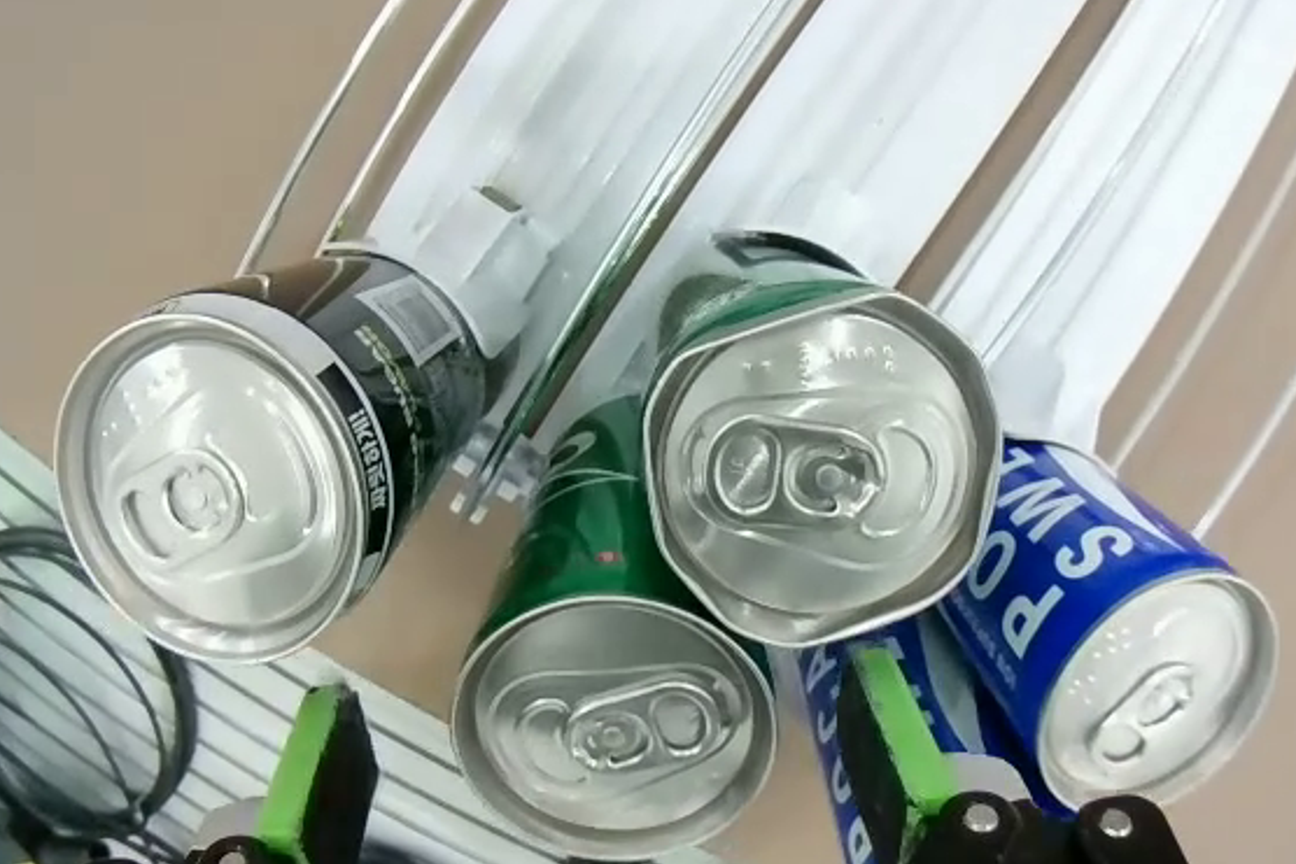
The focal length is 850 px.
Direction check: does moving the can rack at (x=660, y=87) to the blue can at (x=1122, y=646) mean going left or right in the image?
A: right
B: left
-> A
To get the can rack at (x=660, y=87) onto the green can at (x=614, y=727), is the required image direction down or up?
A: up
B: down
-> B
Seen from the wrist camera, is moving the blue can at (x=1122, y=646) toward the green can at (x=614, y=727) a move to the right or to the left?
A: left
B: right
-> A
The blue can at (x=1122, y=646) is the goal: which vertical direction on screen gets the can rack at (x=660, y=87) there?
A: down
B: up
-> A
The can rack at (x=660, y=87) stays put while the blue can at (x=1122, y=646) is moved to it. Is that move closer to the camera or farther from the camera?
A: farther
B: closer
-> A
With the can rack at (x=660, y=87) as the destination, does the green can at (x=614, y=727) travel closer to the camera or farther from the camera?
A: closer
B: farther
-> B
